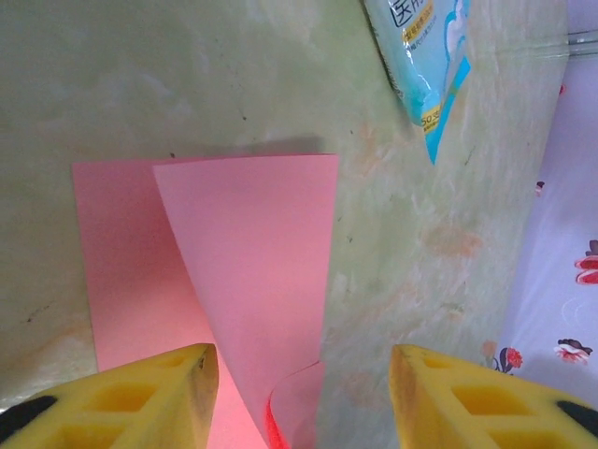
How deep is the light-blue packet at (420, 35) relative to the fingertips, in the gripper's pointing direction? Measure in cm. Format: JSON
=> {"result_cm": 12.0}
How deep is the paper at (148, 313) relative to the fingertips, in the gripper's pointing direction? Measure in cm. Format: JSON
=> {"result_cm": 1.4}
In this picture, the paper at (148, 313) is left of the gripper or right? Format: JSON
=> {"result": "left"}
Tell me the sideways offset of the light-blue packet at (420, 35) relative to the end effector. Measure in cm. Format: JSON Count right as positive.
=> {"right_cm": 5.2}
